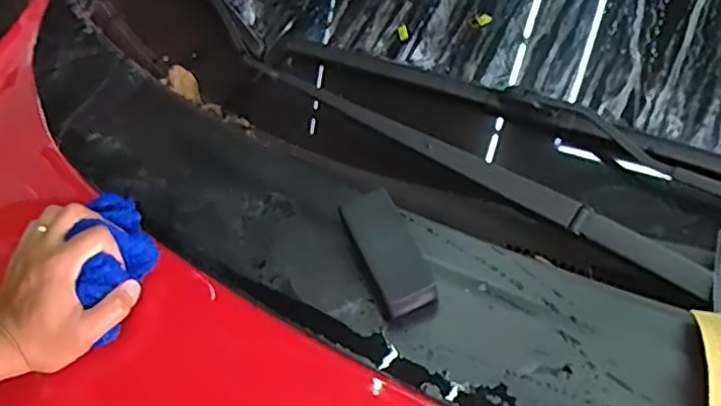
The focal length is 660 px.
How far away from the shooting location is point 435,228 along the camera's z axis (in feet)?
1.89

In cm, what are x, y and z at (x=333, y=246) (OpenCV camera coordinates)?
(-2.3, 3.8, 56.6)

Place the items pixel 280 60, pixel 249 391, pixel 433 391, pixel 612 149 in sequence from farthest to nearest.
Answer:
pixel 280 60 > pixel 612 149 > pixel 249 391 > pixel 433 391

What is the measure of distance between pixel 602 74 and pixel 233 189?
381 millimetres

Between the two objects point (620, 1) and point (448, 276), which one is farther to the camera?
point (620, 1)

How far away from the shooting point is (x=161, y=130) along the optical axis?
2.364 feet

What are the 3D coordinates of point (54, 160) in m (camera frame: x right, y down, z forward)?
(-0.340, -0.048, 0.727)

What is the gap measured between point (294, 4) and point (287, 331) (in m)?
0.45

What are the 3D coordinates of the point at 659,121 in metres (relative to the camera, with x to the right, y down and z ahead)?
(0.280, -0.076, 0.614)

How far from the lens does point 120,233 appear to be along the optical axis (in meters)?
0.59

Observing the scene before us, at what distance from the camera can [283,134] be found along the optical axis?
2.624ft

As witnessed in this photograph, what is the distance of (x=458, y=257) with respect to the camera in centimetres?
54.4

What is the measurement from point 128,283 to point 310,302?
16.0 centimetres

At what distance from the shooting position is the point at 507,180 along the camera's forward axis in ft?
1.98

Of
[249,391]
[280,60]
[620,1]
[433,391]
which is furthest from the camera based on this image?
[280,60]

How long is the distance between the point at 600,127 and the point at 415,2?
26.5 cm

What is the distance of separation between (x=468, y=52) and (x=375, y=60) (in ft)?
0.34

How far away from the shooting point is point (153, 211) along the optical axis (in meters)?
0.64

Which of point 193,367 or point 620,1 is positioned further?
point 620,1

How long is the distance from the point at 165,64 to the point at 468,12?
0.42 metres

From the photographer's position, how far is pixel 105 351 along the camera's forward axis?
58.6 centimetres

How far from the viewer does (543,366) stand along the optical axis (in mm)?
482
